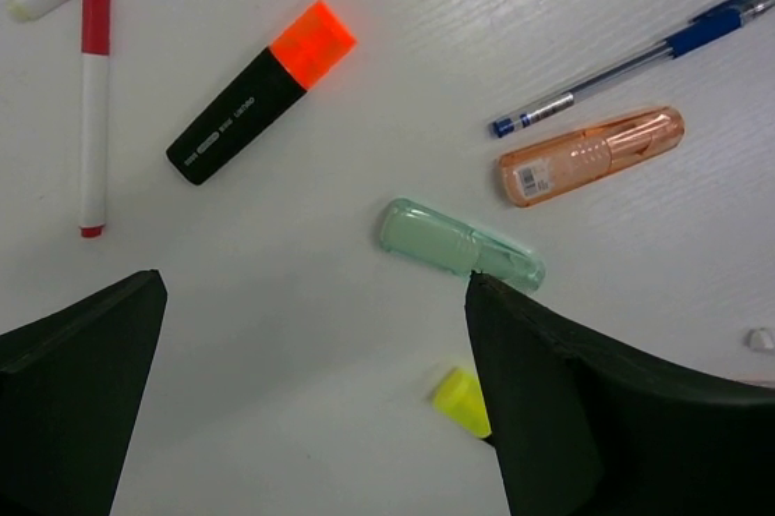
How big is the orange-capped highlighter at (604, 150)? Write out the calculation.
Physical size ≈ 8.6 cm
Edge pixels: (503, 184), (683, 125)
Size in the image = √((683 − 503)² + (184 − 125)²) = 189 px
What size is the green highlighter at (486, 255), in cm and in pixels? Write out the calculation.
Physical size ≈ 8.6 cm
Edge pixels: (385, 220), (544, 276)
Size in the image = √((544 − 385)² + (276 − 220)²) = 169 px
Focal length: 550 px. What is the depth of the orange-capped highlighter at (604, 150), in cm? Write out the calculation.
Depth = focal length × physical size ÷ size in the image = 550 × 8.6 ÷ 189 = 25.0 cm
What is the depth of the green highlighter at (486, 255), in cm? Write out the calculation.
Depth = focal length × physical size ÷ size in the image = 550 × 8.6 ÷ 169 = 28.0 cm
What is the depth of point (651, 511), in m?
0.066
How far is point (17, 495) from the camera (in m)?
0.083
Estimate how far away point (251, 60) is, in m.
0.252
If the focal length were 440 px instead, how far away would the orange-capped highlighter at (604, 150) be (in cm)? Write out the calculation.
Depth = focal length × physical size ÷ size in the image = 440 × 8.6 ÷ 189 = 20.0 cm
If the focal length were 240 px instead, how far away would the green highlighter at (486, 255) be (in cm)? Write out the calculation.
Depth = focal length × physical size ÷ size in the image = 240 × 8.6 ÷ 169 = 12.2 cm
